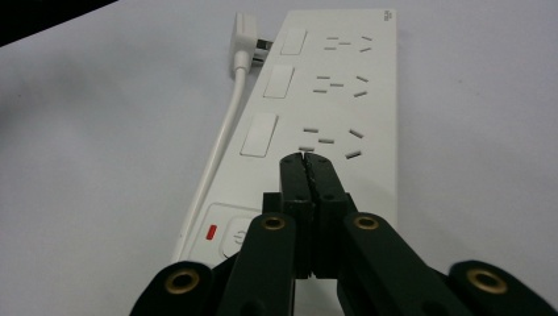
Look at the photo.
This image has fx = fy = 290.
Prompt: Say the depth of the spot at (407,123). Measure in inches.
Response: The camera is 6.9 in from the spot at (407,123).

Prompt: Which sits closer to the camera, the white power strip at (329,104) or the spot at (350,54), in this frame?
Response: Closer: the white power strip at (329,104)

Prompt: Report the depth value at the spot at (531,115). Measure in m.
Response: Maybe 0.167 m.

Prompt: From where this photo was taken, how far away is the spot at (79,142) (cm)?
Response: It's about 20.5 cm away.

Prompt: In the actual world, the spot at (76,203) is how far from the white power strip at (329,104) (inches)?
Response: About 6.4 in apart.

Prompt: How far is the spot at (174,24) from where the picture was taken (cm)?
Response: Around 30.0 cm.

